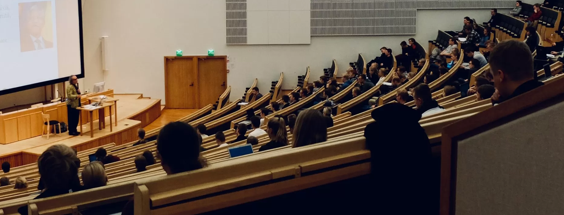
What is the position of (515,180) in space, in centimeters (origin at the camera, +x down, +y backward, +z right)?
(19, -186, 61)

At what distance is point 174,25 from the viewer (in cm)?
1567

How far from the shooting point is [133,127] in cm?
1292

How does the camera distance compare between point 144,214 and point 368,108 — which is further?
point 368,108

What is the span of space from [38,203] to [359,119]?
11.9 ft

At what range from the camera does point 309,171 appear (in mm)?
2550

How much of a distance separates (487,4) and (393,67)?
387cm

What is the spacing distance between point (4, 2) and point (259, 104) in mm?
4896

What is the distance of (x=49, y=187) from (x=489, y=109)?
218 cm

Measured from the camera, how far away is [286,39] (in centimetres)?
1578

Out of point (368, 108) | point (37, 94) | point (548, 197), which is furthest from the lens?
point (37, 94)

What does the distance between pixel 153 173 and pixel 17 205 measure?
1407mm

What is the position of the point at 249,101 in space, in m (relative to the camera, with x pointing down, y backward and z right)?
(-0.12, -13.99, -0.65)

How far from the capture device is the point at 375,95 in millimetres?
9691

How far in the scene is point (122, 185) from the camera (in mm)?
2833

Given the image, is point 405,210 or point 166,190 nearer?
point 166,190

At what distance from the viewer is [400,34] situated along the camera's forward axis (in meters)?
15.9

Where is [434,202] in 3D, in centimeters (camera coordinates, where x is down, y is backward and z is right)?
(38, -279, 61)

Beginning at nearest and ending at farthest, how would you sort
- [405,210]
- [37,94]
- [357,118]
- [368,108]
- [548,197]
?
[548,197] → [405,210] → [357,118] → [368,108] → [37,94]

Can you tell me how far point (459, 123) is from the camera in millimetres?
1990

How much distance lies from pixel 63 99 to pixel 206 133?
4.46 meters

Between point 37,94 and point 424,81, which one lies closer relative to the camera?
point 424,81

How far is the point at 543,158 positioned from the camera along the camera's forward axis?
1791 millimetres
